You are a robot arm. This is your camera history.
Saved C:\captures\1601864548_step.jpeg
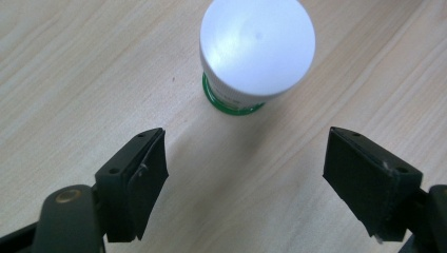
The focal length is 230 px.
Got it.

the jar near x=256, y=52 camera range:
7.6 centimeters
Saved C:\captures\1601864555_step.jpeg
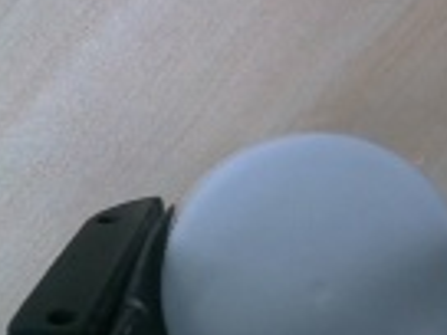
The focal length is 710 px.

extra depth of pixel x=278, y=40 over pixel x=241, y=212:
5.3 centimeters
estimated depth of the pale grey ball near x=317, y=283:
8.9 centimeters
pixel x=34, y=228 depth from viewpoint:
14.4 centimeters
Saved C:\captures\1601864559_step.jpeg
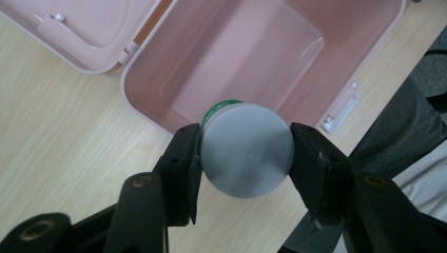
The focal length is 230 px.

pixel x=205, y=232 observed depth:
33.0 centimeters
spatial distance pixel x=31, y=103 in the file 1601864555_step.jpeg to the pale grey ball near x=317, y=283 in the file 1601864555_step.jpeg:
7.8 centimeters
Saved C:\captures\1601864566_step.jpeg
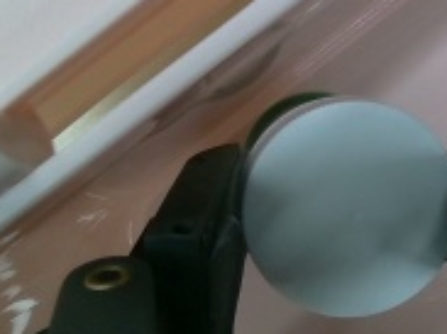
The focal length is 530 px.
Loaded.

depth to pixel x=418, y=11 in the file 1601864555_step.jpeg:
14.3 centimeters
